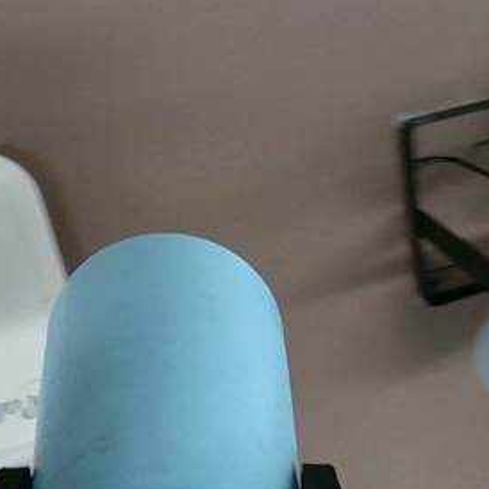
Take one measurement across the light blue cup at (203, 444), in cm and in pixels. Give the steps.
Real size ~ 5.7 cm
Edge pixels: (38, 444), (295, 444)
Size in pixels = 295 - 38 = 257 px
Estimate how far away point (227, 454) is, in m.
0.14
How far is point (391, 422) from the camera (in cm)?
51.5
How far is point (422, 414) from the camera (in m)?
0.52
